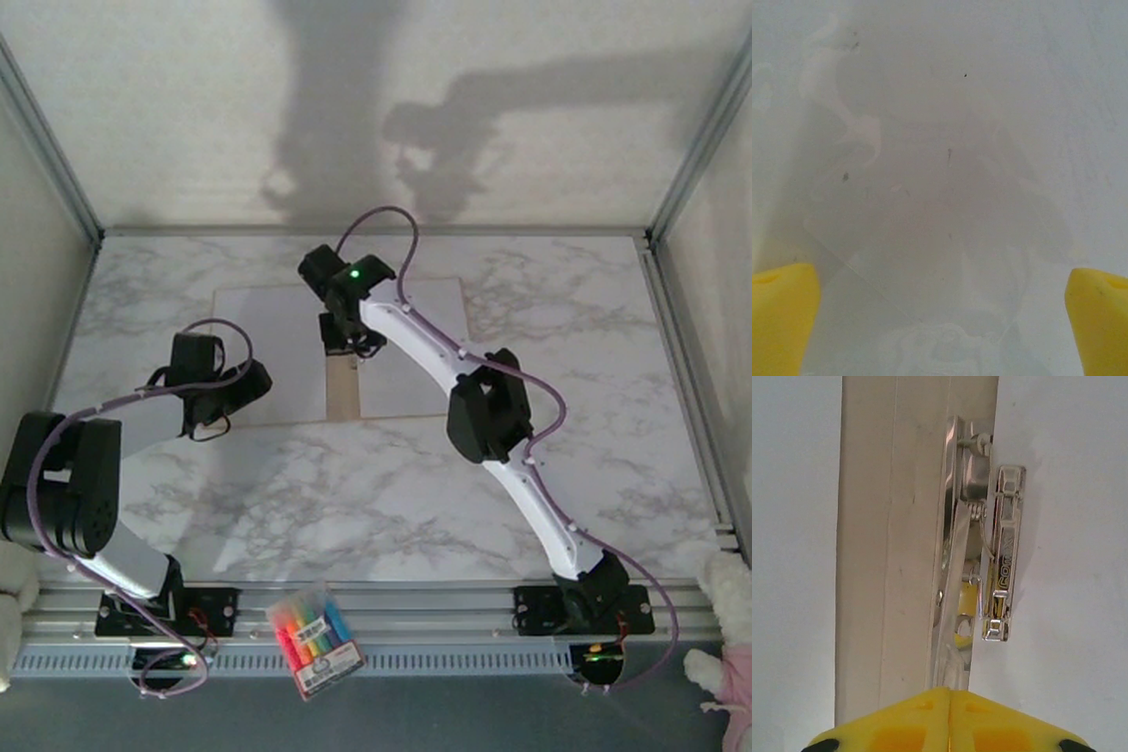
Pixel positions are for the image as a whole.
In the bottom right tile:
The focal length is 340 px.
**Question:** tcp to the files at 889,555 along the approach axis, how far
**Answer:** 0.057 meters

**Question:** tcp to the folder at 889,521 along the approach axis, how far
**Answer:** 0.060 meters

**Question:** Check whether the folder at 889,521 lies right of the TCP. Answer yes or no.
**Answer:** No

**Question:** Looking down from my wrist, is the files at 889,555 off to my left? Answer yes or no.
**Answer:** Yes

